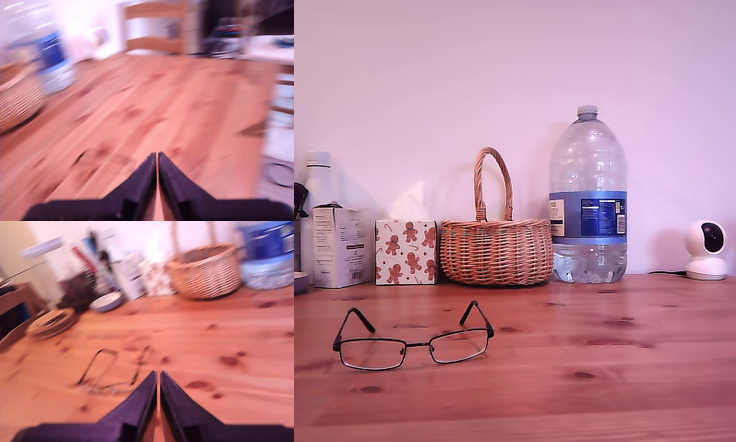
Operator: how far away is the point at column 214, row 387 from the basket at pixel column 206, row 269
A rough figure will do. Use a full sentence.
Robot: Taking depth into account, the basket at pixel column 206, row 269 and the point at column 214, row 387 are 36cm apart.
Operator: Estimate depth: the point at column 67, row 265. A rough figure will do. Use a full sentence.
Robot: The point at column 67, row 265 lies at roughly 111cm from the camera.
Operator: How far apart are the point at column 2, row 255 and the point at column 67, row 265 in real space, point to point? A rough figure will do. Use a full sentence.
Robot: A straight line from the point at column 2, row 255 to the point at column 67, row 265 would be 60cm long.
